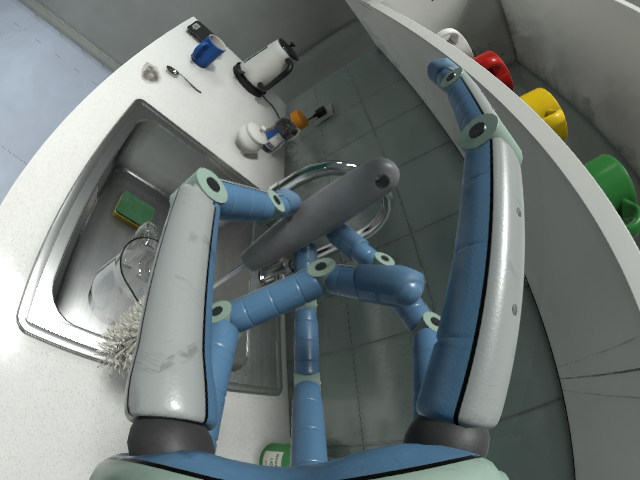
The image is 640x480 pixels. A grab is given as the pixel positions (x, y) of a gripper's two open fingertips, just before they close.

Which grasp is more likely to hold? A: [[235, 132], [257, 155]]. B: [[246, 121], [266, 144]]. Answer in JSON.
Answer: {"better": "B", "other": "slips"}

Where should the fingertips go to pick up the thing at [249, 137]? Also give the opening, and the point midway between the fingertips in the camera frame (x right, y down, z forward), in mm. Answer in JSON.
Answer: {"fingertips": [[245, 123], [265, 145]], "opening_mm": 88, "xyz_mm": [-183, -299, 761]}

